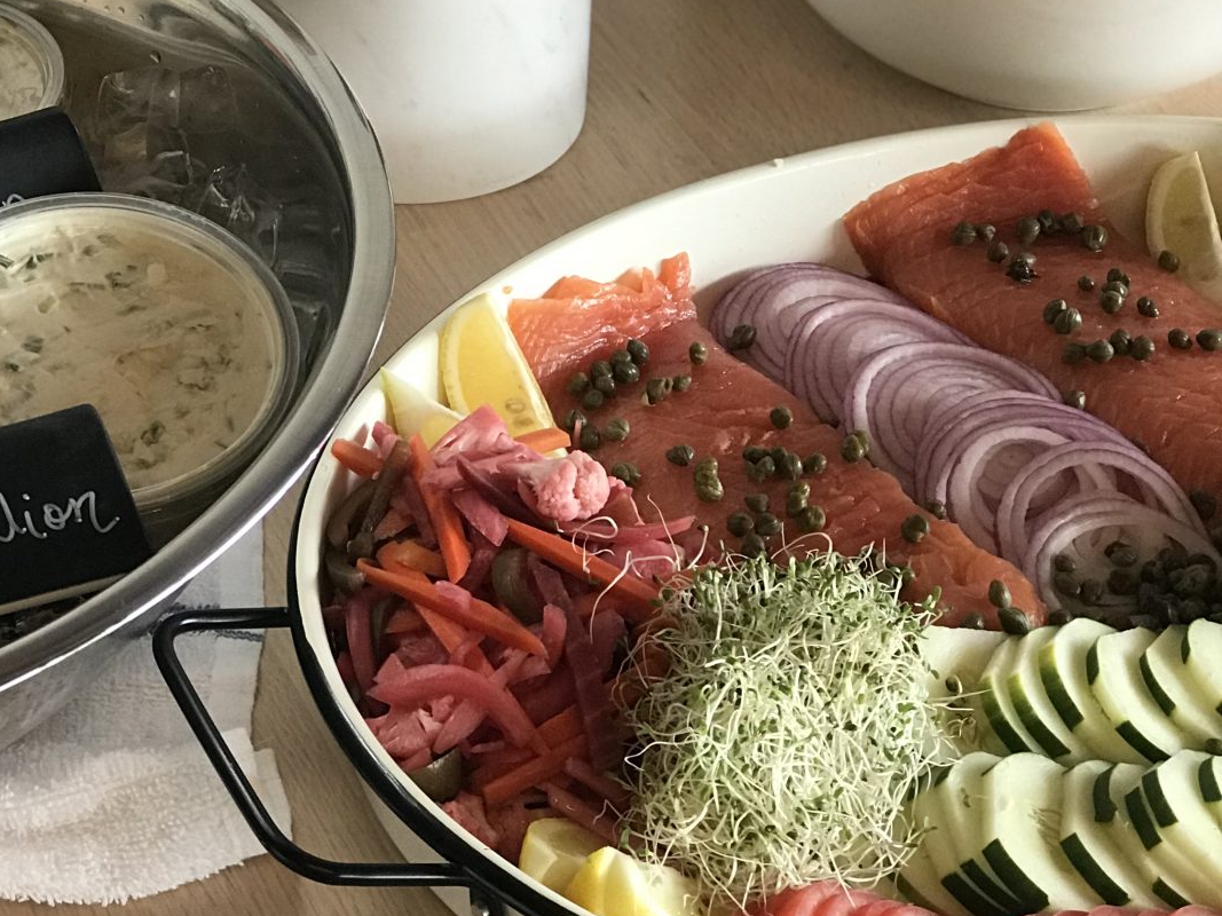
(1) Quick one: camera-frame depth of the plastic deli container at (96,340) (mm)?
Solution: 1001 mm
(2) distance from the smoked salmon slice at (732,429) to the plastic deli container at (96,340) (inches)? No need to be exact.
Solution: 7 in
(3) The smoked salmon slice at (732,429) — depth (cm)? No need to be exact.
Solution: 103 cm
